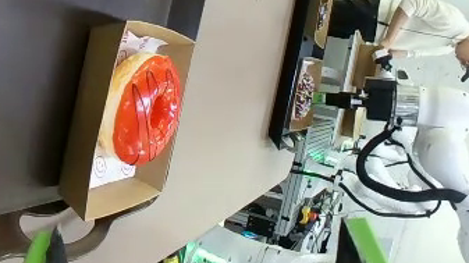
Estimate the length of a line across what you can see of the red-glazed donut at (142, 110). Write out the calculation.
True size ≈ 8.9 cm
Edges: (131, 162), (154, 55)
Size in the image = sqrt((154 - 131)^2 + (162 - 55)^2) = 109 px
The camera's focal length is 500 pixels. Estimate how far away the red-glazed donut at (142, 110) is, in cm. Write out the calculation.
Depth = focal length * true size / size in the image = 500 * 8.9 / 109 = 40.8 cm
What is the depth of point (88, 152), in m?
0.342
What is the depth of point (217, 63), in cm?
65.4
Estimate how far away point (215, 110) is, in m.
0.671
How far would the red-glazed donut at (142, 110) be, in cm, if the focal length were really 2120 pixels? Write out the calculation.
Depth = focal length * true size / size in the image = 2120 * 8.9 / 109 = 173.1 cm
